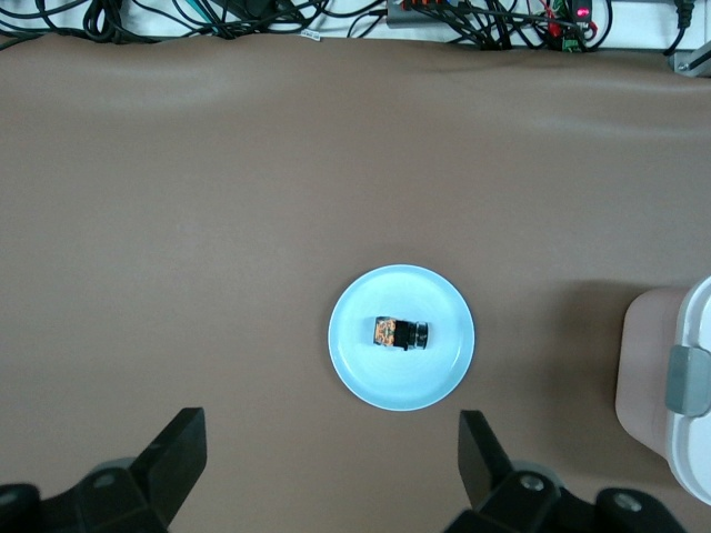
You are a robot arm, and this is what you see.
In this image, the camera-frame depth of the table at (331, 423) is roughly 22.2 in.
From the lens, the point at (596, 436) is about 22.2 in away.
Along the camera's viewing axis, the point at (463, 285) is 22.5 in out.
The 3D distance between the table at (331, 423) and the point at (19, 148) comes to 22.1 in.
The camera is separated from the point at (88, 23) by 22.7 in.
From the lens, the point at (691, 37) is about 22.9 in away.
